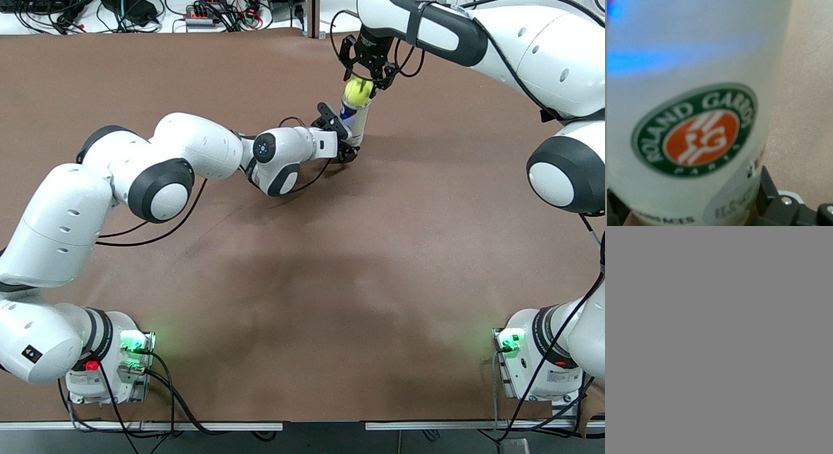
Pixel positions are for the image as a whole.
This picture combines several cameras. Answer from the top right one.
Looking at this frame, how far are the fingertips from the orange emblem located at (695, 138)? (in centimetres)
10.4 cm

